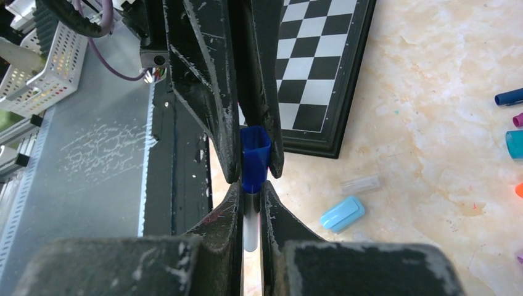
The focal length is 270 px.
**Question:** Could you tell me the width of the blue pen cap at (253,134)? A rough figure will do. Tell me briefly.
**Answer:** Looks like 1 cm.

